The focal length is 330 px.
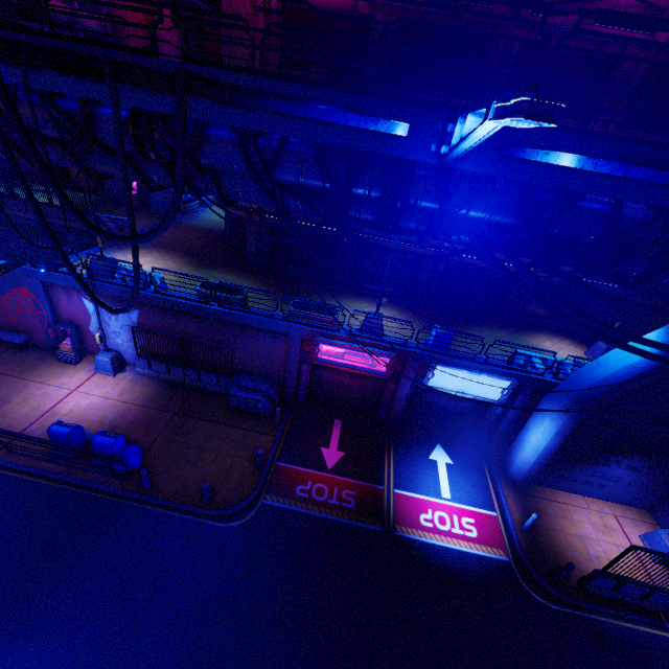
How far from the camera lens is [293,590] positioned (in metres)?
10.6

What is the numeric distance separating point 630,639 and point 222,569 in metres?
13.5

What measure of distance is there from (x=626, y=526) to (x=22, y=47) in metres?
21.9

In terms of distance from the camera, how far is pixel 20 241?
22203 mm

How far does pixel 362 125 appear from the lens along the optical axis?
2.99 metres

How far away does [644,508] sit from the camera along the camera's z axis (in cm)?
1503

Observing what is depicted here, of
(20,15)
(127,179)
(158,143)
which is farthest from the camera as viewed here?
(20,15)

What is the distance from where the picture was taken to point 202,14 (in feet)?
24.6

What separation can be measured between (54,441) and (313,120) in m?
13.9

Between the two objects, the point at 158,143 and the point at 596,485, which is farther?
the point at 596,485

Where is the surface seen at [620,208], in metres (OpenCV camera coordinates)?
(4.72, -2.08, 5.53)

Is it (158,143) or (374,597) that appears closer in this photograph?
(158,143)

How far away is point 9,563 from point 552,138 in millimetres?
16878

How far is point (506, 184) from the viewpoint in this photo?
6043 mm

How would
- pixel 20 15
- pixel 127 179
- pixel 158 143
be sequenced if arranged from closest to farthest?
pixel 127 179
pixel 158 143
pixel 20 15

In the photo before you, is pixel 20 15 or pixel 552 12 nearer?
pixel 552 12

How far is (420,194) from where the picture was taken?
20.5 ft

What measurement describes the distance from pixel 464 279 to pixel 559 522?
40.3 ft

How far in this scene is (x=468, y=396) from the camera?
49.7 feet

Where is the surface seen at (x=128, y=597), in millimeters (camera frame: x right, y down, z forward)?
(-6061, 7718, 9820)

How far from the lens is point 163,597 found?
995 cm

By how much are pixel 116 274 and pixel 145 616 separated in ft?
44.7

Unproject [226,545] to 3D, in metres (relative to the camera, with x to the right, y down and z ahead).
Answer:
(-3.68, 7.17, 11.39)
